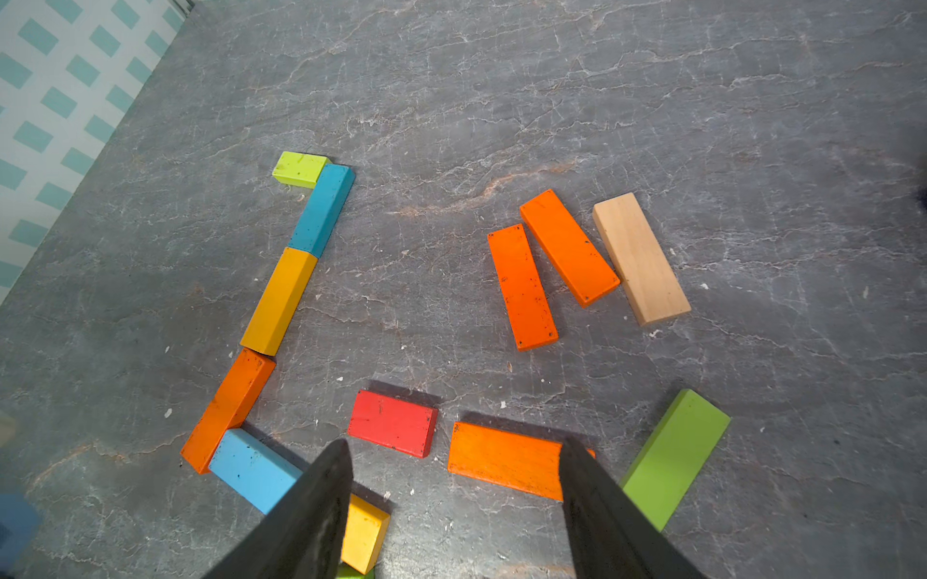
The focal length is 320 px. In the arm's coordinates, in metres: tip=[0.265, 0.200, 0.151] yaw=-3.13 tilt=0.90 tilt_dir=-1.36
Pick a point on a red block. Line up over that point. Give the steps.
Red block: pixel (391, 423)
Spot straight below the gripper: (504, 449)
Error right in the image ≈ -0.080 m
Error up in the image ≈ 0.014 m
Image right, in the arm's axes = (cos(yaw), sin(yaw)) = (cos(-3.13), sin(-3.13)) = (-1.000, -0.012)
Image up, in the arm's axes = (-sin(yaw), cos(yaw)) = (0.012, -1.000)
Move = error right · image right + error up · image up = -0.080 · (-1.000, -0.012) + 0.014 · (0.012, -1.000) = (0.080, -0.013) m
Target = tip + move = (0.265, 0.200) + (0.080, -0.013) = (0.345, 0.187) m
Length of the move = √(0.080² + (-0.013)²) = 0.081 m
Lined up before the move (within 0.02 m)? 0.081 ≥ 0.02, so no
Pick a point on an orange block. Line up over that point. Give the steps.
Orange block: pixel (504, 461)
Spot straight below the gripper: (504, 449)
Error right in the image ≈ -0.001 m
Error up in the image ≈ -0.007 m
Image right, in the arm's axes = (cos(yaw), sin(yaw)) = (cos(-3.13), sin(-3.13)) = (-1.000, -0.012)
Image up, in the arm's axes = (-sin(yaw), cos(yaw)) = (0.012, -1.000)
Move = error right · image right + error up · image up = -0.001 · (-1.000, -0.012) + (-0.007) · (0.012, -1.000) = (0.001, 0.007) m
Target = tip + move = (0.265, 0.200) + (0.001, 0.007) = (0.266, 0.207) m
Length of the move = √(0.001² + 0.007²) = 0.007 m
Lined up before the move (within 0.02 m)? 0.007 < 0.02, so yes
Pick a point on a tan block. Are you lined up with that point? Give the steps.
Tan block: pixel (638, 258)
Spot straight below the gripper: (504, 449)
Error right in the image ≈ 0.100 m
Error up in the image ≈ 0.115 m
Image right, in the arm's axes = (cos(yaw), sin(yaw)) = (cos(-3.13), sin(-3.13)) = (-1.000, -0.012)
Image up, in the arm's axes = (-sin(yaw), cos(yaw)) = (0.012, -1.000)
Move = error right · image right + error up · image up = 0.100 · (-1.000, -0.012) + 0.115 · (0.012, -1.000) = (-0.099, -0.116) m
Target = tip + move = (0.265, 0.200) + (-0.099, -0.116) = (0.166, 0.084) m
Length of the move = √((-0.099)² + (-0.116)²) = 0.153 m
Lined up (within 0.02 m)? 0.153 ≥ 0.02, so no
